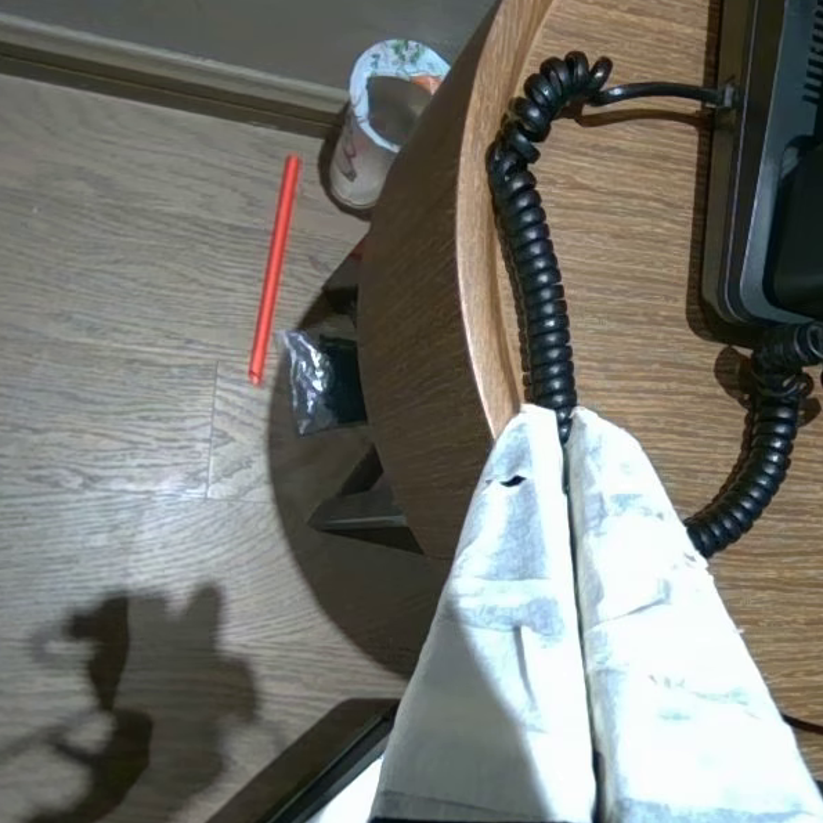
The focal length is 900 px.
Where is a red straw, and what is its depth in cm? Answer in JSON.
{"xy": [292, 162], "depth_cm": 91.7}
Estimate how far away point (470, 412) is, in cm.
31.7
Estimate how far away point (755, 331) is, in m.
0.350
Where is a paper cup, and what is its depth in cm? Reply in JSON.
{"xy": [397, 72], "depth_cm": 76.6}
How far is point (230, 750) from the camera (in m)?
0.872
